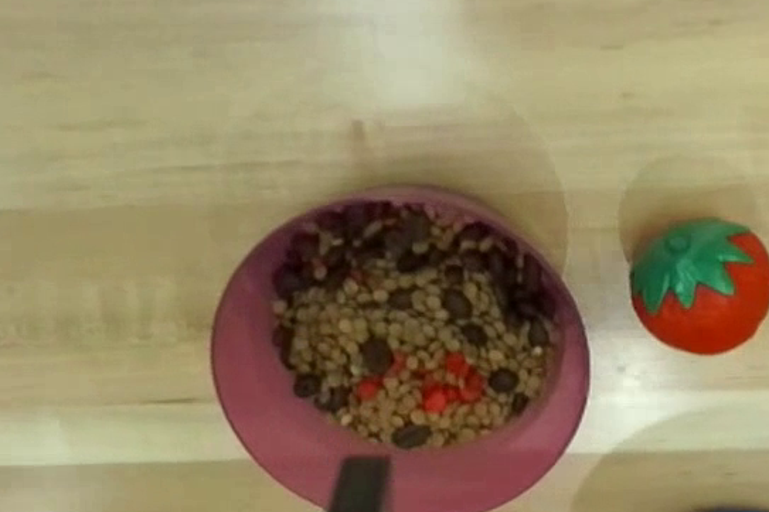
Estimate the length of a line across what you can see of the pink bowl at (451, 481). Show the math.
True size ≈ 11.5 cm
Edges: (279, 481), (523, 237)
Apparent size = √((523 − 279)² + (481 − 237)²) = 345 px
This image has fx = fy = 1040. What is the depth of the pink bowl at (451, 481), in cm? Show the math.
Depth = focal length × true size ÷ apparent size = 1040 × 11.5 ÷ 345 = 34.7 cm
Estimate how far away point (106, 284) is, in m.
0.366
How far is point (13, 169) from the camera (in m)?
0.347
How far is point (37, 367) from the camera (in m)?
0.384
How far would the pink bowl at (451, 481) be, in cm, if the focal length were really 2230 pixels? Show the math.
Depth = focal length × true size ÷ apparent size = 2230 × 11.5 ÷ 345 = 74.3 cm
